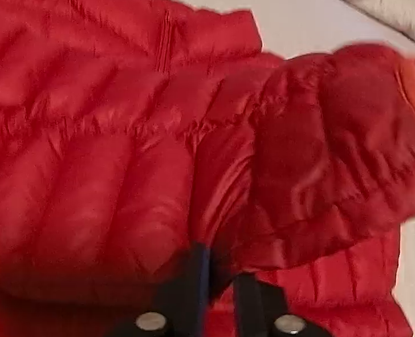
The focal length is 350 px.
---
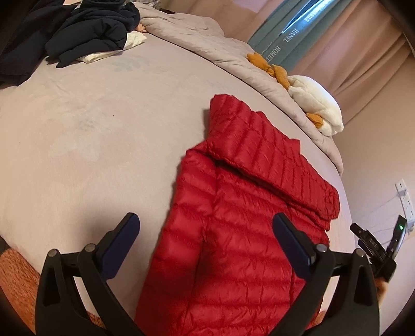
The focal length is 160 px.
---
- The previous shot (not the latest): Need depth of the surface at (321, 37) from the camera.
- approx. 18.1 in
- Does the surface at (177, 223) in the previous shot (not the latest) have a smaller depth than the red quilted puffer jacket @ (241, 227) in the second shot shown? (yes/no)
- yes
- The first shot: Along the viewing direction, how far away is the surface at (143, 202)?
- approx. 5.8 in
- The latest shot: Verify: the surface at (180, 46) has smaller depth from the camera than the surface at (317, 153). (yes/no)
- yes
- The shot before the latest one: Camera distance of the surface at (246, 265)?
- approx. 4.6 in
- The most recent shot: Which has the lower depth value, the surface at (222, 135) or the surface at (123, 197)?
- the surface at (123, 197)
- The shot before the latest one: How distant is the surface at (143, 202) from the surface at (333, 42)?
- approx. 17.1 in
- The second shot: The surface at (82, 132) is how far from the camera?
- approx. 6.9 in
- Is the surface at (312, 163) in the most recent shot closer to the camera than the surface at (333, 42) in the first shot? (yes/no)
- no
